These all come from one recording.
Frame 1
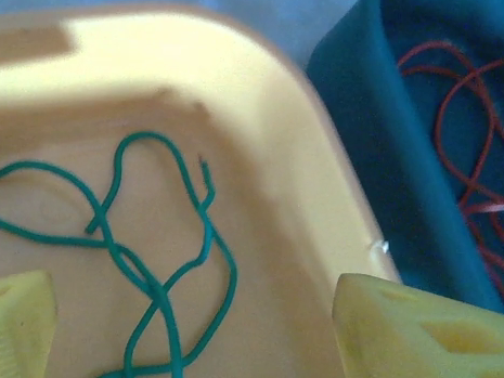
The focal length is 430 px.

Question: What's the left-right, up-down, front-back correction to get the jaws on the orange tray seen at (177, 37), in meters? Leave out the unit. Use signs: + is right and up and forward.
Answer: -0.006, 0.041, 0.070

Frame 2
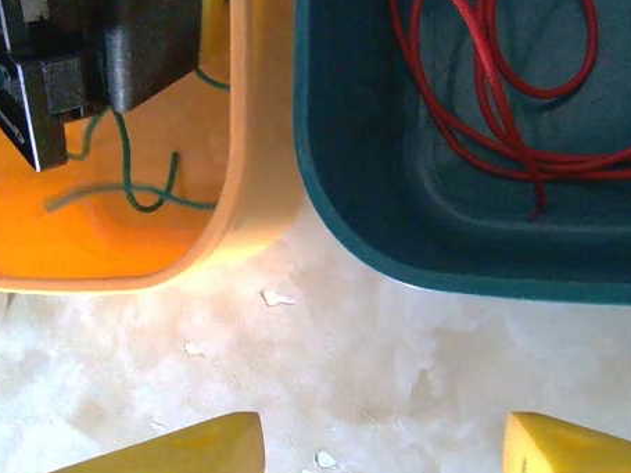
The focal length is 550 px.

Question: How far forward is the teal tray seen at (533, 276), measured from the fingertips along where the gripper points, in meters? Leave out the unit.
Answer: 0.056

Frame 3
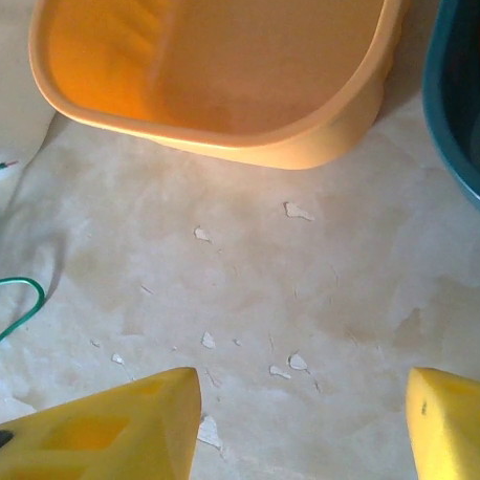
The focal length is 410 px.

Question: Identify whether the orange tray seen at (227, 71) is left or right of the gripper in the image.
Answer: left

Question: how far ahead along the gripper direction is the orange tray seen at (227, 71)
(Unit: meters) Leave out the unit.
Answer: 0.173

